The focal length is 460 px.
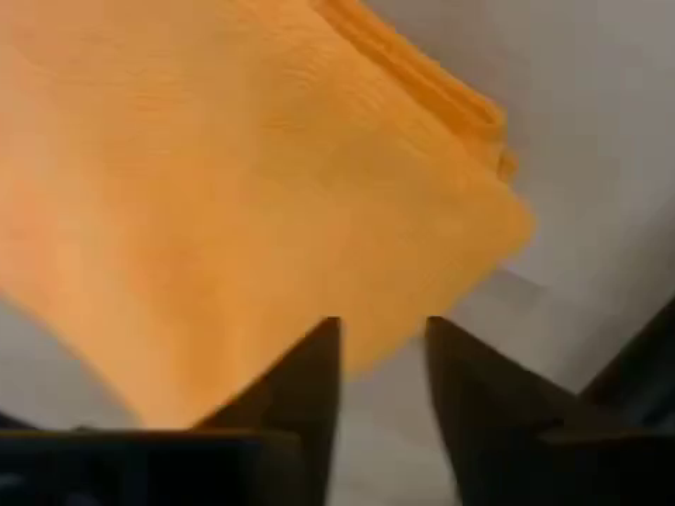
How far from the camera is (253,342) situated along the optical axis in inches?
6.81

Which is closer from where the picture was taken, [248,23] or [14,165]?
[248,23]

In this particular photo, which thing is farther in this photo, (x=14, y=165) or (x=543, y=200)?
(x=14, y=165)

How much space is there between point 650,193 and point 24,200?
0.216 meters

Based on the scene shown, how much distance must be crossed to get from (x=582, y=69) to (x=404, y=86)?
0.163ft

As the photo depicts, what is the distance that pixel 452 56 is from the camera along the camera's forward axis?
13.0 centimetres

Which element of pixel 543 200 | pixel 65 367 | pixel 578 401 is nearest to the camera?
pixel 578 401

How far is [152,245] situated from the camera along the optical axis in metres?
0.171

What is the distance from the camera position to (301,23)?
0.128 metres

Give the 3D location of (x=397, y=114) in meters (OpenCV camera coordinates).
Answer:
(0.018, -0.041, 0.134)

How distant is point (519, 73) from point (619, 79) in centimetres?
2.7

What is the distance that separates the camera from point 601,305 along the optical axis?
153 millimetres

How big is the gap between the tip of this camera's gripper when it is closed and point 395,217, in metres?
0.050

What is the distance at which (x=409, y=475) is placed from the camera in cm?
20.5

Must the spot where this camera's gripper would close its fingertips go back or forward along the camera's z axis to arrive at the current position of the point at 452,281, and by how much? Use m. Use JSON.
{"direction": "forward", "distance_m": 0.043}

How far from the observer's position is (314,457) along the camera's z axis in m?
0.065

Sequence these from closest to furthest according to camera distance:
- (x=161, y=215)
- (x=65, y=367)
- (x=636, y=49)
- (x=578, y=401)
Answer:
1. (x=578, y=401)
2. (x=636, y=49)
3. (x=161, y=215)
4. (x=65, y=367)

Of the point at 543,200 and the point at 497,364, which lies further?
the point at 543,200

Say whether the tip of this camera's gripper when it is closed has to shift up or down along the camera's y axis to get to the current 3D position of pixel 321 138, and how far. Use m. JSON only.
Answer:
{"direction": "up", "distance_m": 0.055}

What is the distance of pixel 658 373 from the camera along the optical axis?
153 millimetres

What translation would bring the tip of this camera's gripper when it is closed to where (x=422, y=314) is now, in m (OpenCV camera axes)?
(0.017, 0.002, 0.050)

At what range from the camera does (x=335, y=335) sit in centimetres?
9.2

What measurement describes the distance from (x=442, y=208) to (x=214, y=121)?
0.079 meters

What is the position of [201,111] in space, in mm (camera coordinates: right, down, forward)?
(-44, -46, 149)

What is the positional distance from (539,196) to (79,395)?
0.223 metres

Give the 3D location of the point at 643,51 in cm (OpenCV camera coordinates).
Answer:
(8.2, -5.4, 12.0)
